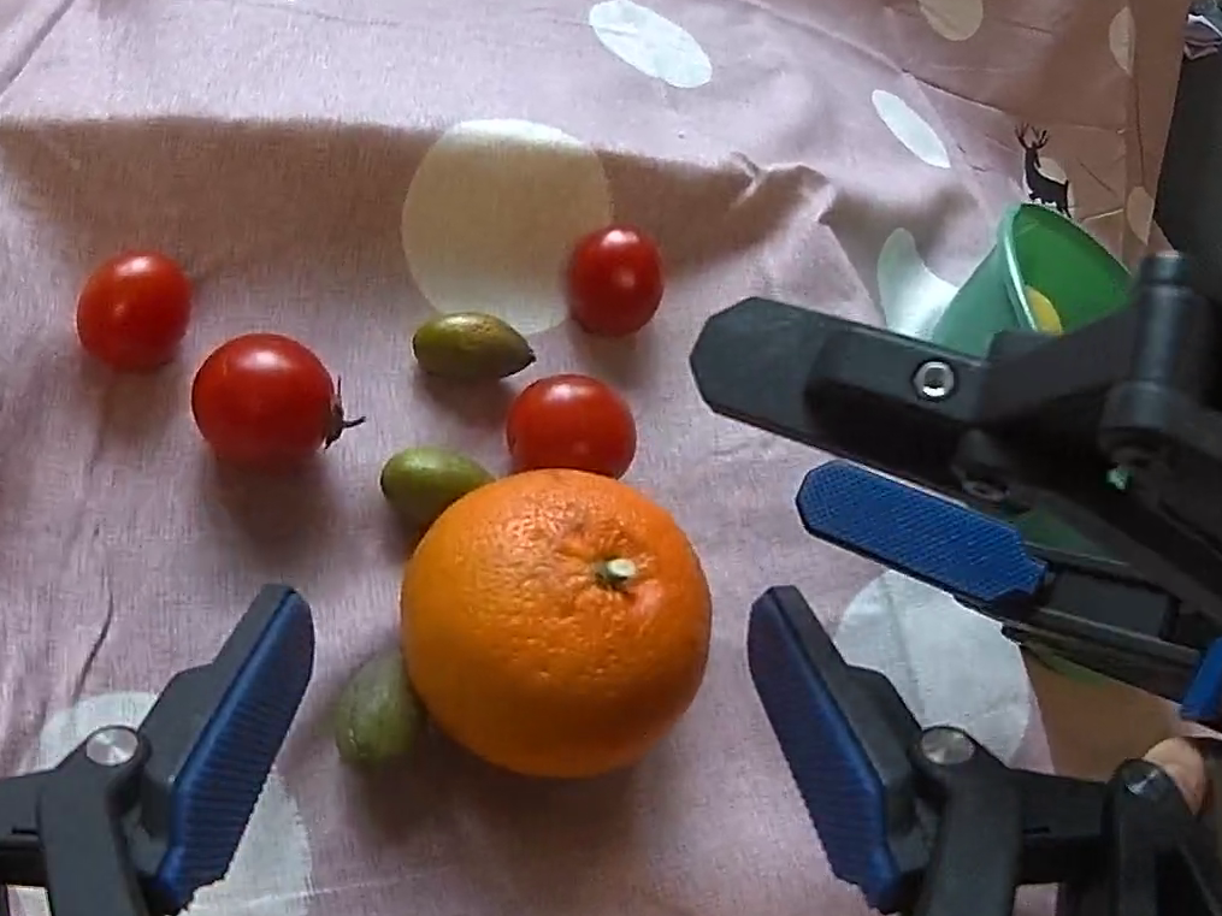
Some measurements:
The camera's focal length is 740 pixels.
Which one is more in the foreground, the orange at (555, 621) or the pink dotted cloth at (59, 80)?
the orange
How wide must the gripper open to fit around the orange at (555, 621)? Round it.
approximately 6 cm
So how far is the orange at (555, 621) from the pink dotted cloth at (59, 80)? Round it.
approximately 20 cm
